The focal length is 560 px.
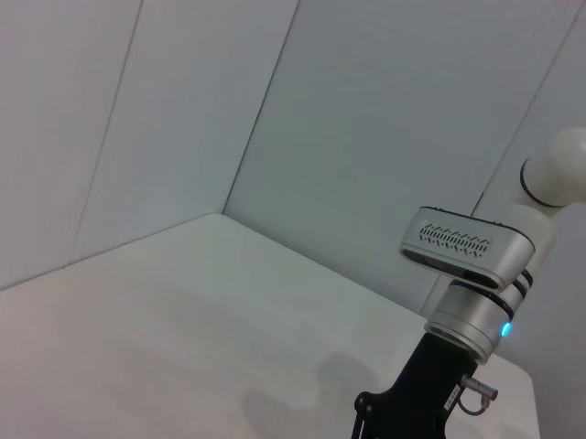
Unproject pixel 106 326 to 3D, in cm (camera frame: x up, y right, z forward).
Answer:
(-11.1, -18.9, 59.0)

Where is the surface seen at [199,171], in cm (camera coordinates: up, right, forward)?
(7.8, -13.5, 85.9)

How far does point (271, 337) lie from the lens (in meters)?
0.70

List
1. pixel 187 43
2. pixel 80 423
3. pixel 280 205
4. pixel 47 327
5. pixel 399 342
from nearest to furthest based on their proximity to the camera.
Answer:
pixel 80 423 → pixel 47 327 → pixel 187 43 → pixel 399 342 → pixel 280 205

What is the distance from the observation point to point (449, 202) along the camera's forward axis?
0.91 m

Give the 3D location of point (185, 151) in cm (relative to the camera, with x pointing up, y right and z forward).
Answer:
(10.0, -14.3, 78.9)

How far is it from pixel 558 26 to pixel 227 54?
18.94 inches

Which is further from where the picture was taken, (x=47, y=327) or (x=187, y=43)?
(x=187, y=43)

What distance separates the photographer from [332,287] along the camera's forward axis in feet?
3.03

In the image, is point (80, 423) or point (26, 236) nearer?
point (80, 423)

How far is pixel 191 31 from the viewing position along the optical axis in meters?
0.66

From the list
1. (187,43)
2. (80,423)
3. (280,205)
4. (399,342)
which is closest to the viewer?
(80,423)

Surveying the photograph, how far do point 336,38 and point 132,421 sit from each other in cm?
67.2

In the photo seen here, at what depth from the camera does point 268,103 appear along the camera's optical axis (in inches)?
38.21

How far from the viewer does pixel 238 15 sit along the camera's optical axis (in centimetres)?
74.4

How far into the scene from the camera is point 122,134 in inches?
24.92

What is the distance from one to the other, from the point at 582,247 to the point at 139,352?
0.67m

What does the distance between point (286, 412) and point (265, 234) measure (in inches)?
18.82

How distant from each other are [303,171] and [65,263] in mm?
454

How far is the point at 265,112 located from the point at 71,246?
0.45 metres

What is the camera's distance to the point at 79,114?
1.812ft

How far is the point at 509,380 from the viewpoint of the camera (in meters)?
0.87
